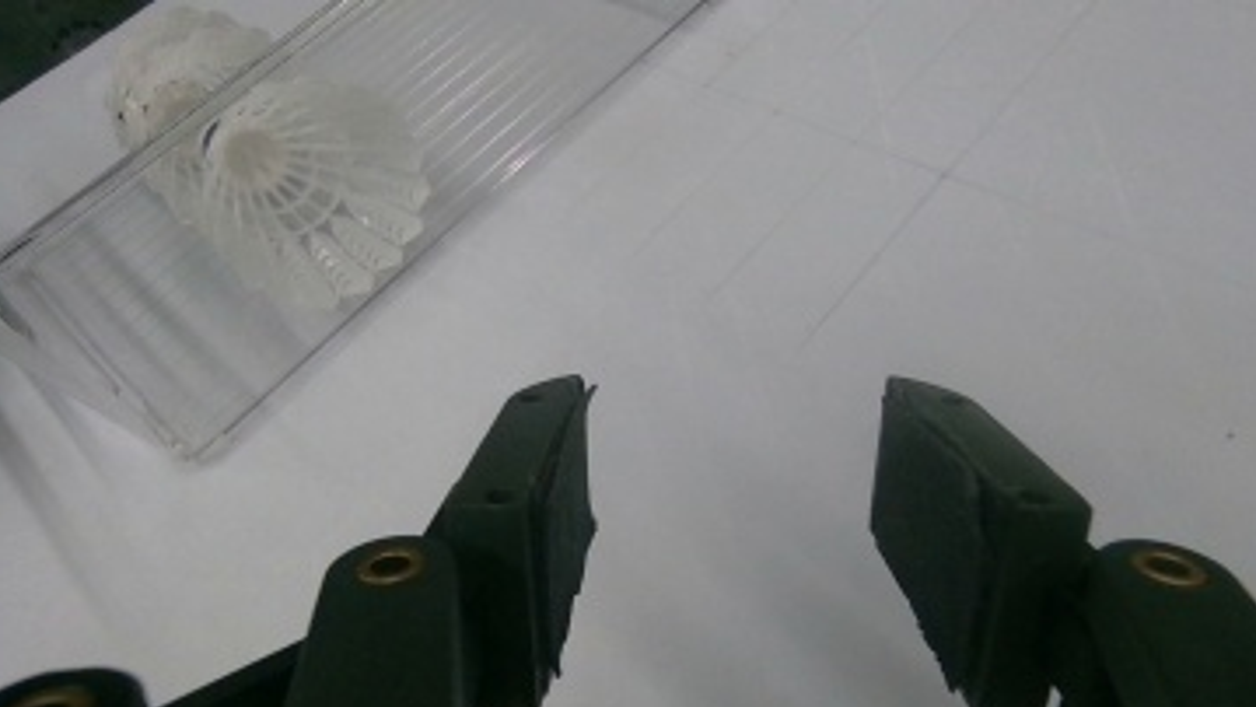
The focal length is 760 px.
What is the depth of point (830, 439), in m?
0.183
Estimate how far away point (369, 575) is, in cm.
7.0
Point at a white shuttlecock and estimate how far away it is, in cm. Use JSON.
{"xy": [306, 124], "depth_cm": 22.8}
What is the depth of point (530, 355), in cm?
21.5
